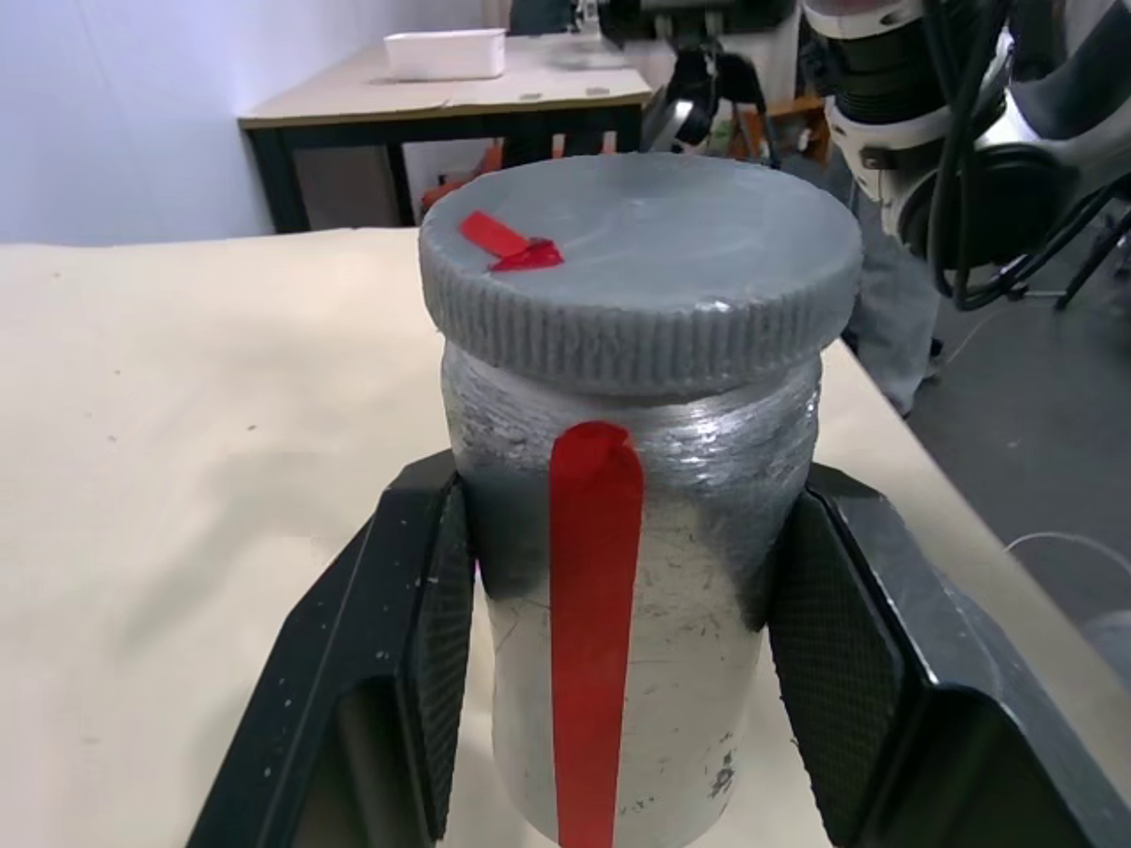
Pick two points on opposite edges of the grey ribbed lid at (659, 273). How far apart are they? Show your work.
True span: about 4.3 cm
Edges: (423, 273), (857, 273)
Apparent span = 857 - 423 = 434 px
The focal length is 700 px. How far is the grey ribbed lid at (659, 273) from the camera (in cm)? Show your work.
Distance from the camera = focal length * true span / apparent span = 700 * 4.3 / 434 = 6.9 cm
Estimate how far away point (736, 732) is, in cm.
9.9
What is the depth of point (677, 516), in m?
0.070
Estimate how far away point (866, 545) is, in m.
0.069
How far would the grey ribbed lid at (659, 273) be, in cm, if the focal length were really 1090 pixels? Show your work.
Distance from the camera = focal length * true span / apparent span = 1090 * 4.3 / 434 = 10.8 cm
